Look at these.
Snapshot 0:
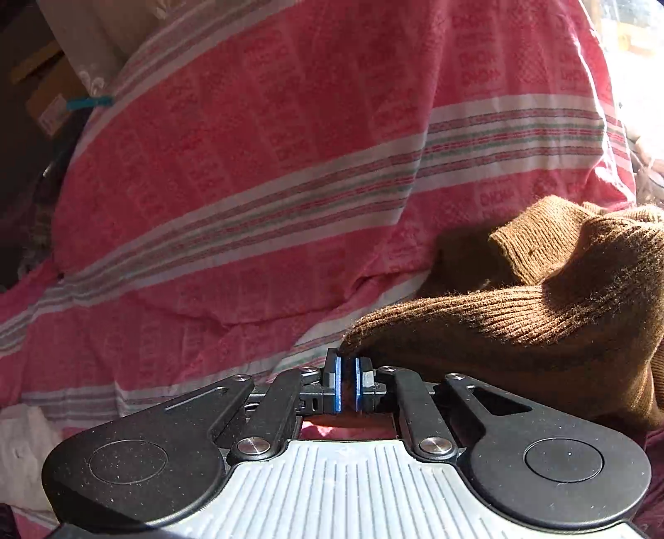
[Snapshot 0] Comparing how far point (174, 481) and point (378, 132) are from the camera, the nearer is point (174, 481).
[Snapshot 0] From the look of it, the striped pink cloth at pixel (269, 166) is 28 centimetres from the camera.
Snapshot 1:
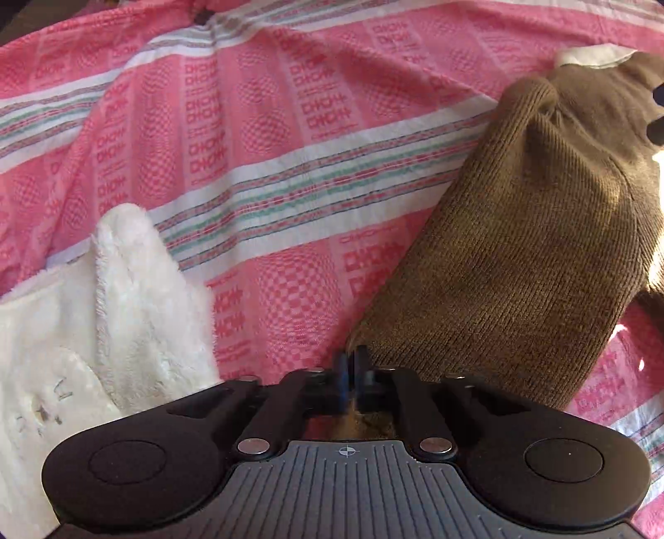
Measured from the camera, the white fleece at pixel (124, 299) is 14 centimetres away.
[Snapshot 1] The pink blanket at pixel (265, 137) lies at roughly 23 centimetres from the camera.
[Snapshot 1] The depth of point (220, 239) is 22 centimetres.
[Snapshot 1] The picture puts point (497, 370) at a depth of 14 centimetres.
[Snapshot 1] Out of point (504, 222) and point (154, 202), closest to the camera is point (504, 222).
